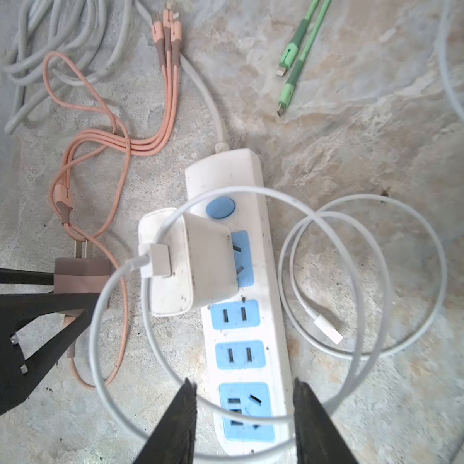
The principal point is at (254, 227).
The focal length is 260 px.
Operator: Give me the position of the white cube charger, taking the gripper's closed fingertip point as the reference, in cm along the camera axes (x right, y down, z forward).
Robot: [-2.1, -4.3, 2.6]
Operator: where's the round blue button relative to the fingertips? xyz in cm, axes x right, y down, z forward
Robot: [-1.5, -7.7, 8.1]
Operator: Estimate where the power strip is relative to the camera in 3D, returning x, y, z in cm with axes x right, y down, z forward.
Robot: [-1.1, -5.1, 17.6]
